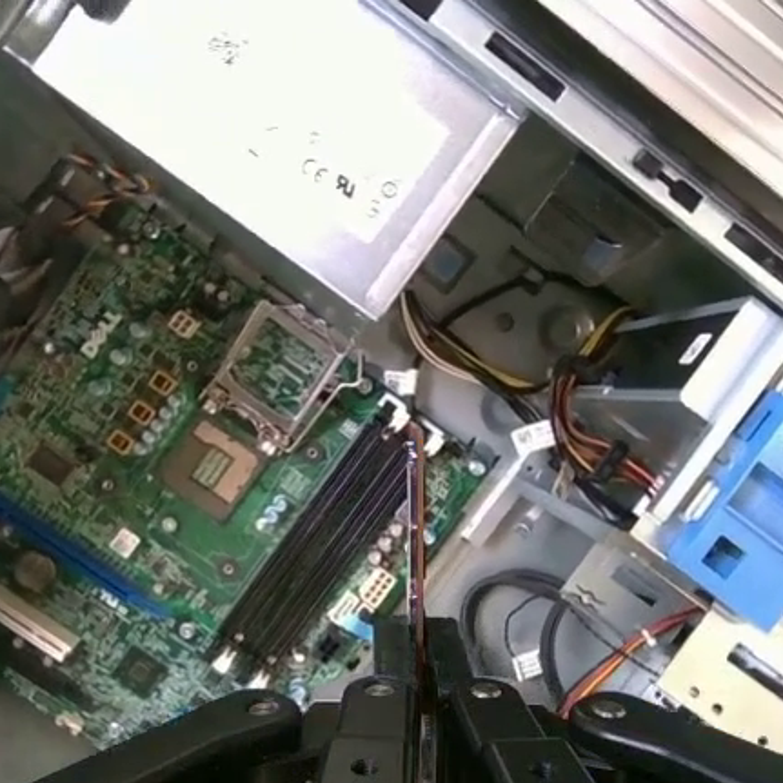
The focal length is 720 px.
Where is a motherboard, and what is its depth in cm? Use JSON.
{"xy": [160, 527], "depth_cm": 37.0}
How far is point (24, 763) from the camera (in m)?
0.341
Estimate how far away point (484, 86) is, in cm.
21.9
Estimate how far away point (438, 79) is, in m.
0.219
